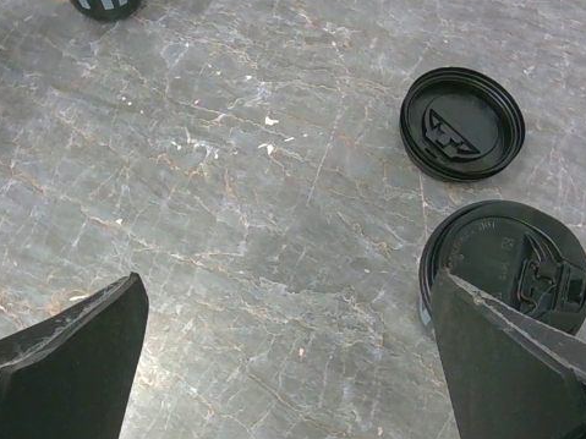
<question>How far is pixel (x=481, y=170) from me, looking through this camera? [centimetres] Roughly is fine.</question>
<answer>Roughly 39 centimetres</answer>
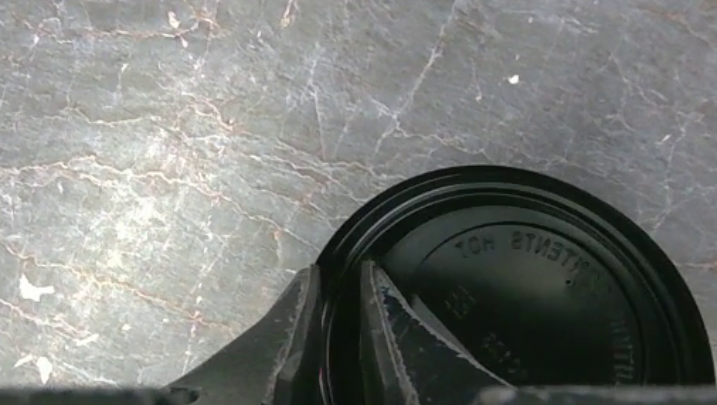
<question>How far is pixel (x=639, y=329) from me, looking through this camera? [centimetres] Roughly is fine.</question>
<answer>Roughly 14 centimetres</answer>
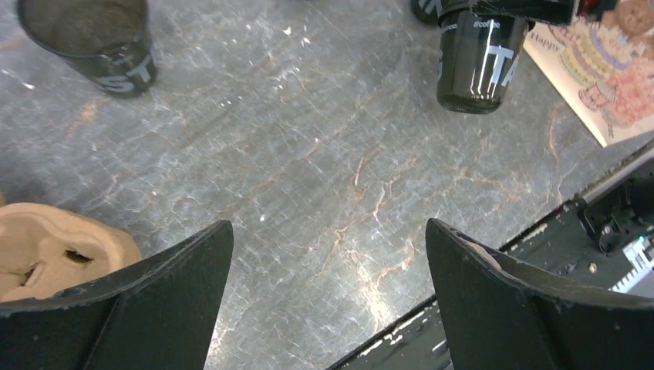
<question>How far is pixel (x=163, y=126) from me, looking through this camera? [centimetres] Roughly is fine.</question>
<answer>Roughly 34 centimetres</answer>
